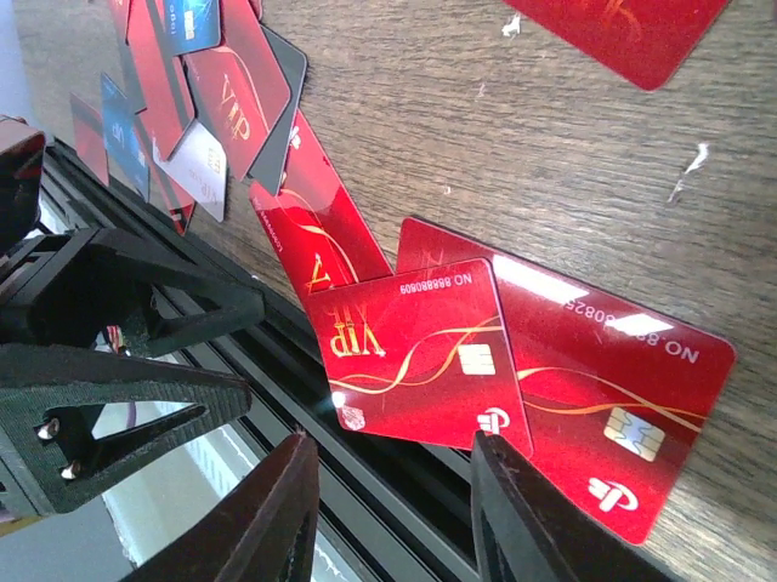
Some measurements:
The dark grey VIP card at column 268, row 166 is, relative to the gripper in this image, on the left.
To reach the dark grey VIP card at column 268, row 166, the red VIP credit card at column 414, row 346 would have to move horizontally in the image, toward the left.
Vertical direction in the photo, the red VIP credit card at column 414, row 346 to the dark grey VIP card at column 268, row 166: up.
